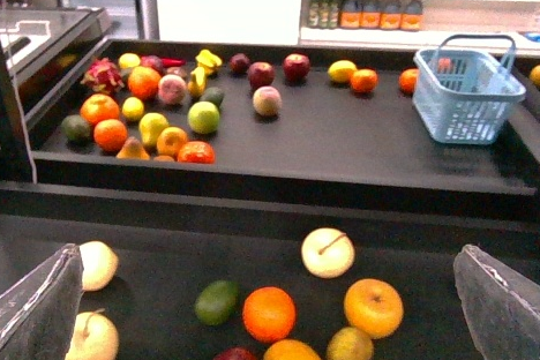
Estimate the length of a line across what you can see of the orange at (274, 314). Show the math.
Physical size ~ 7.9 cm
Edges: (242, 314), (295, 314)
Size in pixels = 295 - 242 = 53 px
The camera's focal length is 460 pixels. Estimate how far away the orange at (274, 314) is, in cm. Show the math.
Depth = focal length * physical size / size in pixels = 460 * 7.9 / 53 = 68.6 cm
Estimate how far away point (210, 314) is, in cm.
70.4
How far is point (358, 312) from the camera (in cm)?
69.0
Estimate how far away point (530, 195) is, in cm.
91.6
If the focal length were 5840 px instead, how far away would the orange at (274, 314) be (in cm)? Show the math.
Depth = focal length * physical size / size in pixels = 5840 * 7.9 / 53 = 870.5 cm
